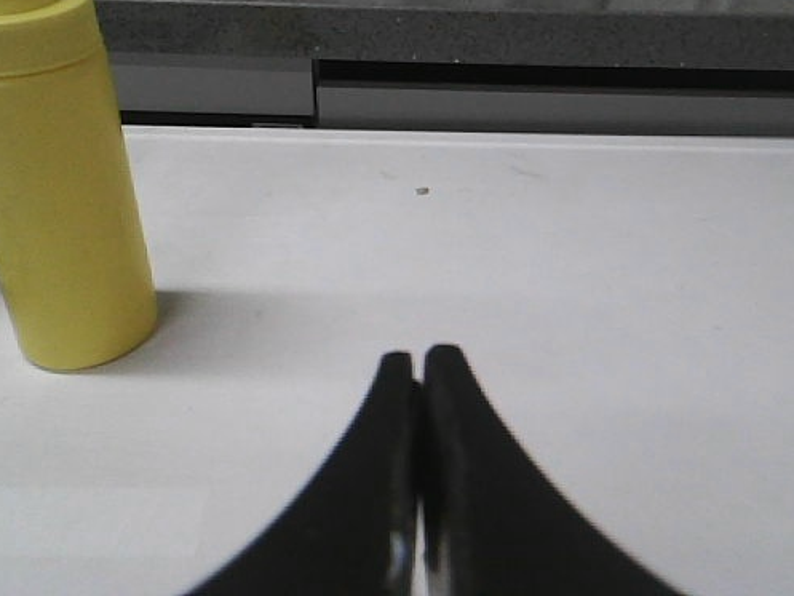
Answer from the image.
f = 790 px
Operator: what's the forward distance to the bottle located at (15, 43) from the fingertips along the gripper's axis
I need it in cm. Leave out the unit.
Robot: 18.6
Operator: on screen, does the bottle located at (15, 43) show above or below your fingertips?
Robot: above
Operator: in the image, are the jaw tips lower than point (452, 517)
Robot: no
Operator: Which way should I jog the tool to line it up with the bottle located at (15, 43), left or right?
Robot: left
